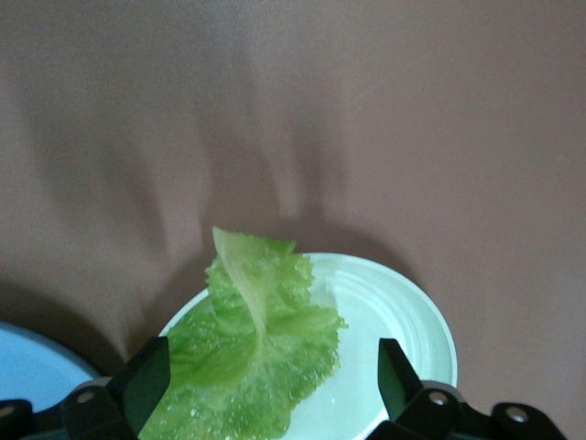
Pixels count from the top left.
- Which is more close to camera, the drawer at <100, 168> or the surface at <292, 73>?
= No drawer in this image.
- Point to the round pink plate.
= No round pink plate in view.
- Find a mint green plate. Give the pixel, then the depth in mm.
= <394, 313>, 230 millimeters
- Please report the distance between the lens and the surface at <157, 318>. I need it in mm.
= 209
